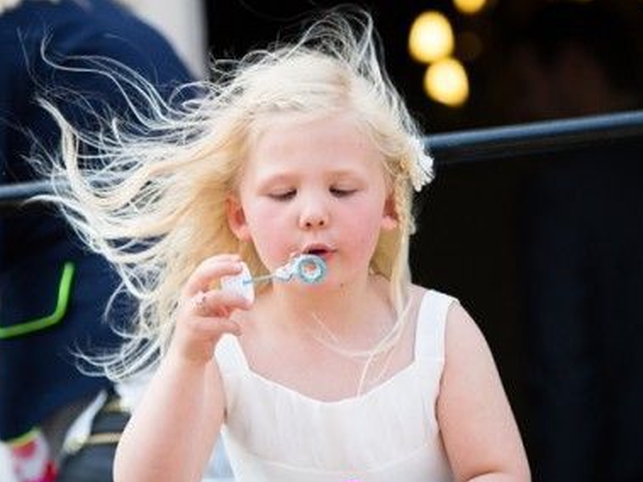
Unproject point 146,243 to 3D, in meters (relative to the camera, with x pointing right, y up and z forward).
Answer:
(-0.27, 0.00, 6.16)

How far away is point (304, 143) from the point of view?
4.83 m

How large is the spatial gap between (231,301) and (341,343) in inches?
19.7

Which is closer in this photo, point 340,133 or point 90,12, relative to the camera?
point 340,133

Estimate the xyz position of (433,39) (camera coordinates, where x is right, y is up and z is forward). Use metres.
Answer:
(0.47, 0.84, 16.50)

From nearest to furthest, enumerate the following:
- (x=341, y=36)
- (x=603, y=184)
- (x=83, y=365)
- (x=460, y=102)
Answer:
(x=341, y=36) → (x=83, y=365) → (x=603, y=184) → (x=460, y=102)

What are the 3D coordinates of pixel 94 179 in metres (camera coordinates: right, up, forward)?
(-0.31, 0.09, 5.44)

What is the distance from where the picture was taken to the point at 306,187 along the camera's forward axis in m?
4.76

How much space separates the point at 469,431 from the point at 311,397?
20 cm

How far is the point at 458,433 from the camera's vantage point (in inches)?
189

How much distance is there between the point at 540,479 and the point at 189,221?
6.18 metres

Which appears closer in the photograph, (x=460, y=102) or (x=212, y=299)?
(x=212, y=299)

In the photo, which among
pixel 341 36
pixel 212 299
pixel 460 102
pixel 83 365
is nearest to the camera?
pixel 212 299

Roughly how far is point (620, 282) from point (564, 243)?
18cm

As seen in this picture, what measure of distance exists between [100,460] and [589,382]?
272 cm

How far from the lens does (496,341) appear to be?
16.4 meters

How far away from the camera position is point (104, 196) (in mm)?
5460

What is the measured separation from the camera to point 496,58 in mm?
17060

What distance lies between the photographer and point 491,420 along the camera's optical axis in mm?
4795

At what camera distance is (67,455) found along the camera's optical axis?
247 inches

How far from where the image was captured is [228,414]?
4.86m

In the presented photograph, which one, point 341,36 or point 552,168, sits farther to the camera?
point 552,168

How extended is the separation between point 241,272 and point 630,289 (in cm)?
461
